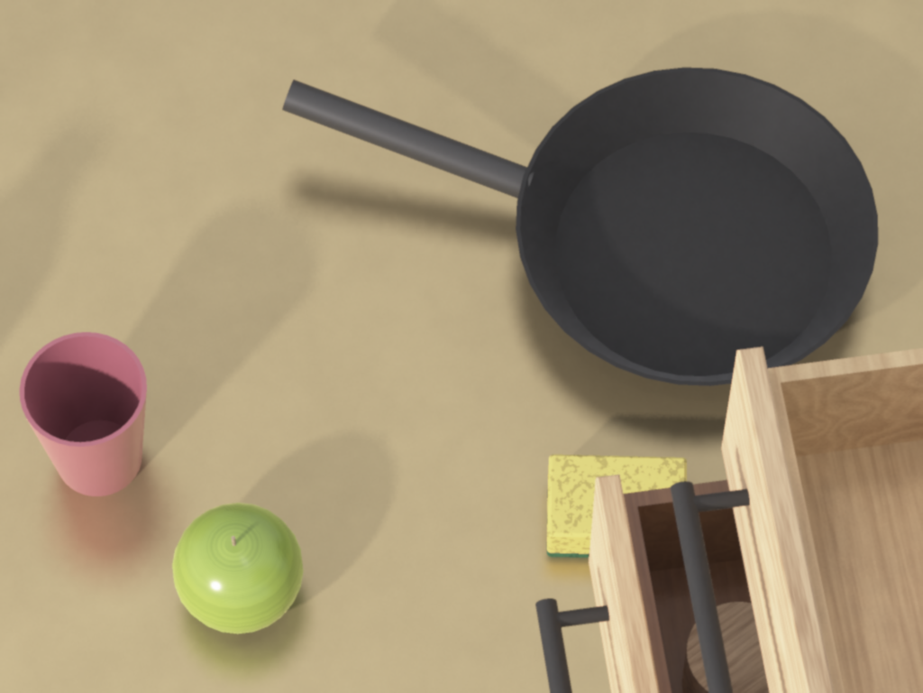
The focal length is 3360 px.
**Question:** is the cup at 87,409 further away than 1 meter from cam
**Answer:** yes

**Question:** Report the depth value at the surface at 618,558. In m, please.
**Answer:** 1.63

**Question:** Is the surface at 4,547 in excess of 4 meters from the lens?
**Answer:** no

